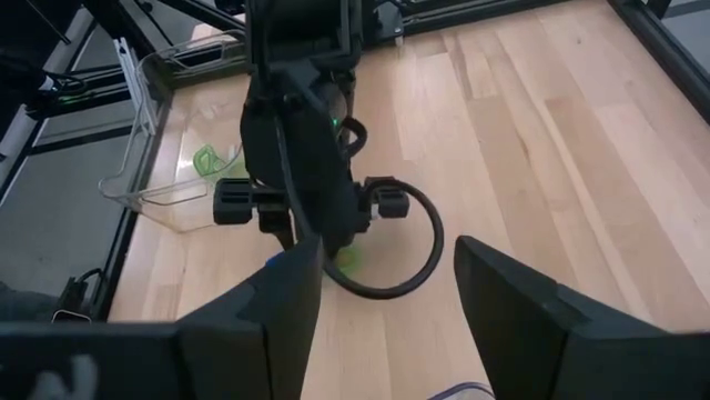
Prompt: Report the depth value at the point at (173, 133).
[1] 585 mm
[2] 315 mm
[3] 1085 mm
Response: 1

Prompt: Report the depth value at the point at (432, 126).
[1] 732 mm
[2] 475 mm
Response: 2

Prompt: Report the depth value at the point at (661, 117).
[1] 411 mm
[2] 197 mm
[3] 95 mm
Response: 1

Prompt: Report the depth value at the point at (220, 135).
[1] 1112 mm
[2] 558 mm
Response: 2

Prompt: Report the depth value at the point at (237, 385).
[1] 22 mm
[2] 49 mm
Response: 2

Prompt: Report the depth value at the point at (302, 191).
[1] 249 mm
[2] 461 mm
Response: 1

